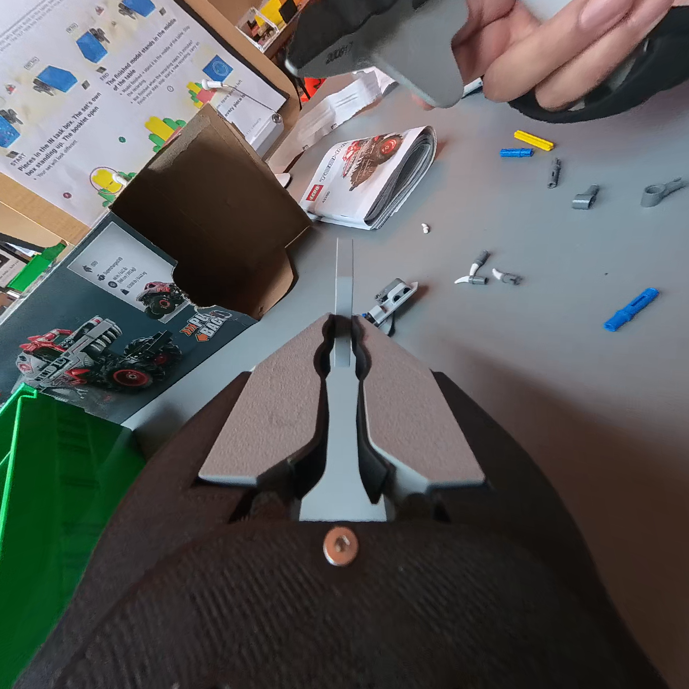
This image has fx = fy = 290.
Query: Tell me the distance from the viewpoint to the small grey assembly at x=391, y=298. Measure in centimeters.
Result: 19.4
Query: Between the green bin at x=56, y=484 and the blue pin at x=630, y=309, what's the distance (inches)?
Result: 12.8
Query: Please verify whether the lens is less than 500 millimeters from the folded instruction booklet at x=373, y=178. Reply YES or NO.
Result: YES.
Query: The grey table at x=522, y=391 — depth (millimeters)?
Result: 140
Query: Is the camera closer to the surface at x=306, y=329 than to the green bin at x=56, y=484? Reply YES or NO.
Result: YES.
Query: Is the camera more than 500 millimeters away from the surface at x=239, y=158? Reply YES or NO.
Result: NO.
